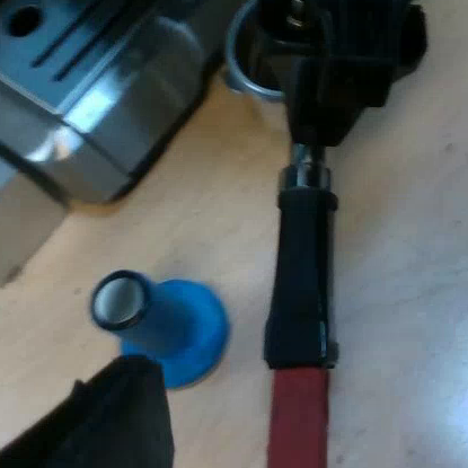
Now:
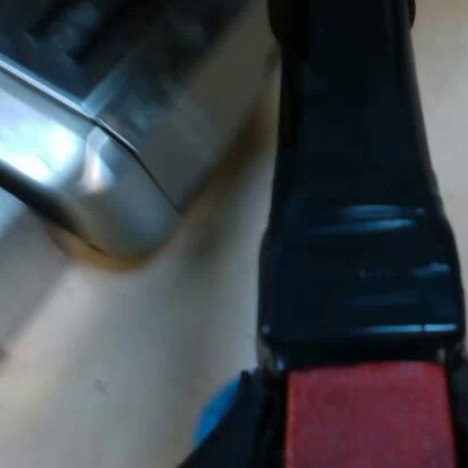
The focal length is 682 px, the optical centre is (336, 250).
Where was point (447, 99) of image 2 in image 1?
hidden
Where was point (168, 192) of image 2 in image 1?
[119, 164]
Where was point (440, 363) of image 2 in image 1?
on the gripper
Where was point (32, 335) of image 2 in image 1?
[41, 257]
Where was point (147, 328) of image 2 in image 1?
[111, 256]
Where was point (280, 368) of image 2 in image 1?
on the gripper
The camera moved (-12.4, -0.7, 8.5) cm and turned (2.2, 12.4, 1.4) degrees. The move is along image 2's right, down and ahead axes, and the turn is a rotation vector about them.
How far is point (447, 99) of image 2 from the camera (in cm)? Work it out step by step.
Match in image 1: hidden, so can't triangulate
Estimated depth ≈ 28.3 cm
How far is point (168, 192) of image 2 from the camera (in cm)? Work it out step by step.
Match in image 1: (119, 164)
Lens distortion: small
Corrected for the turn = (119, 164) rotated by (-2.2, -12.4, -1.4) degrees = (-59, 191)
Parallax in x = -59 − 168 = -227 px
Pixels from centre = -59 − 336 = -395 px
Depth = (focal length × move right − pixels from centre × move ahead) ÷ parallax = (682 × (-12.4) − (-395) × 8.5) ÷ (-227) = (-8456.8 − (-3357.5)) ÷ (-227) = -5099.3 ÷ (-227) = 22.5 cm
